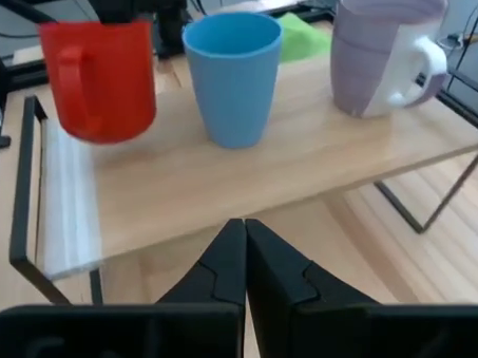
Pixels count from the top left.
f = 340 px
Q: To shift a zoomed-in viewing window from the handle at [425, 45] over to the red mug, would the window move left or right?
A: Left
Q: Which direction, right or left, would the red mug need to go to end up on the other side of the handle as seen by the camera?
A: Right
